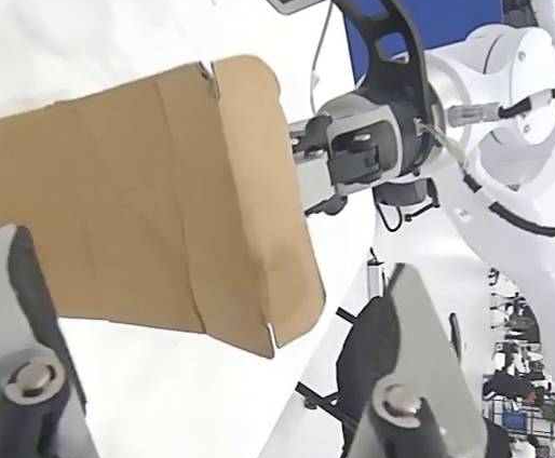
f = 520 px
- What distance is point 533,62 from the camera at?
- About 35.1 centimeters
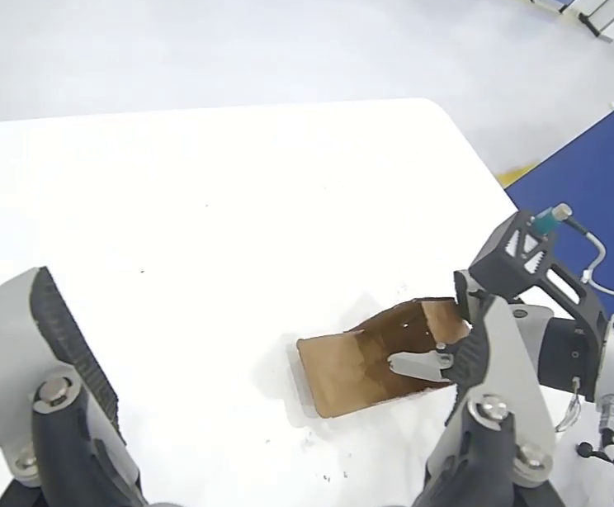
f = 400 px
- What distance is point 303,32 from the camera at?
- About 221.6 centimeters
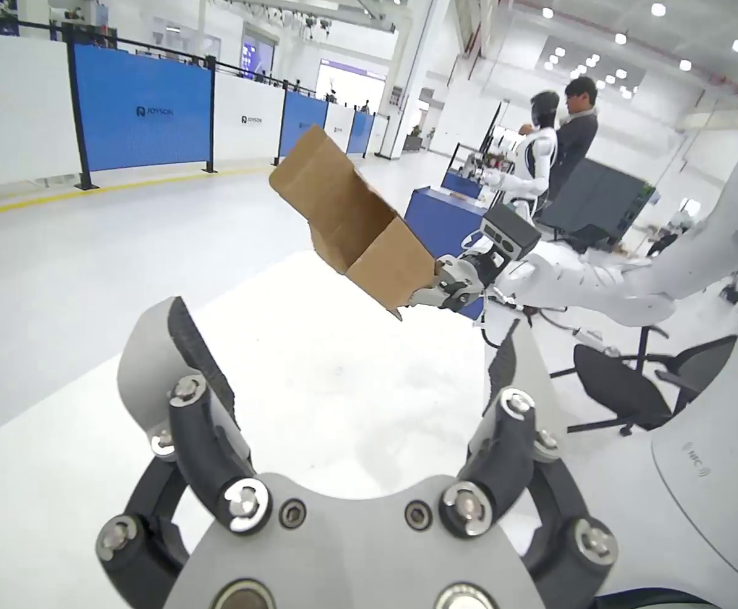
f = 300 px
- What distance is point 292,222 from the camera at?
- About 296.0 centimeters
